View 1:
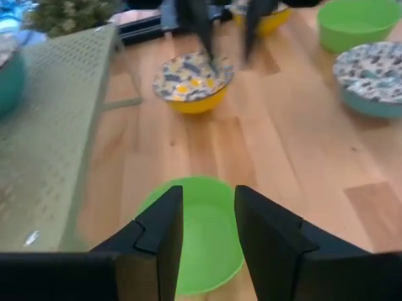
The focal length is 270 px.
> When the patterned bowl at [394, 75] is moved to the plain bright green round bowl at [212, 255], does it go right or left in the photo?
Left
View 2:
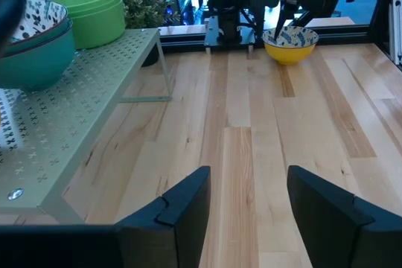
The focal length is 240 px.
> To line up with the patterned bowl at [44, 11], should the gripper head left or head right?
Left
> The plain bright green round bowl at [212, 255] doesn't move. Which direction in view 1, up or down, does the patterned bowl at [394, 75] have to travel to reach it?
Down
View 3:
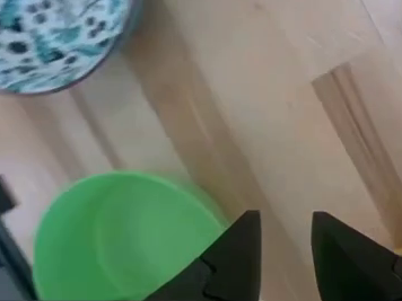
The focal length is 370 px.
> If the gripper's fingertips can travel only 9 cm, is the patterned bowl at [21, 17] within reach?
No
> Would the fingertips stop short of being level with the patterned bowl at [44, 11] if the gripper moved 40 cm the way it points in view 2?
No
